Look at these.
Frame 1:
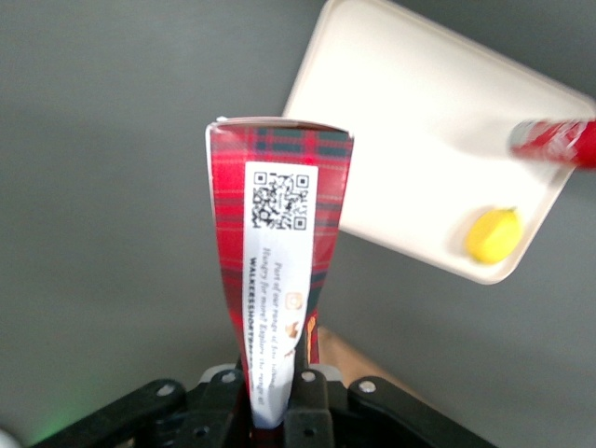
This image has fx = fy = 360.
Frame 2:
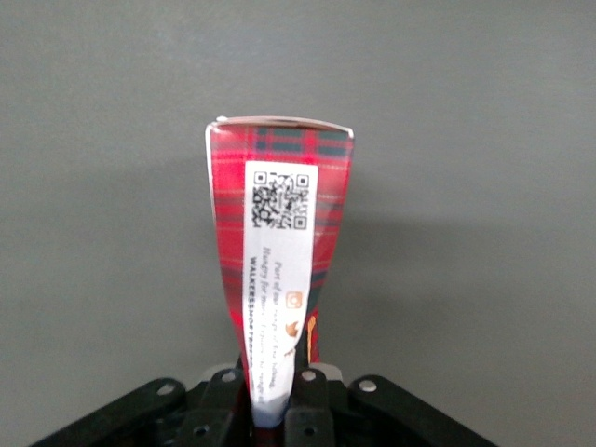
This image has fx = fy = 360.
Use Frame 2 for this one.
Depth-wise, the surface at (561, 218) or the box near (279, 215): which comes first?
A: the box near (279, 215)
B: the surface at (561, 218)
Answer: A
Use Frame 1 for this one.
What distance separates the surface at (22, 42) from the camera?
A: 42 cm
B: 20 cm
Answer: A
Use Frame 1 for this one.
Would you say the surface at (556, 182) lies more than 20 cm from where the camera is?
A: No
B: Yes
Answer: B
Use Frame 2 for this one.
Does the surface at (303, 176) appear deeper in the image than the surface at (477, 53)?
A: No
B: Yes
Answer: A
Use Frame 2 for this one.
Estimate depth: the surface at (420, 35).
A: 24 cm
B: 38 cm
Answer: A
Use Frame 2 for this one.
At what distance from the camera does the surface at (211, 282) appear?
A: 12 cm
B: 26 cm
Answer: B
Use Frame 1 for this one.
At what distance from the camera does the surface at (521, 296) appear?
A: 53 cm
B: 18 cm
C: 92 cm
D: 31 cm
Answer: A
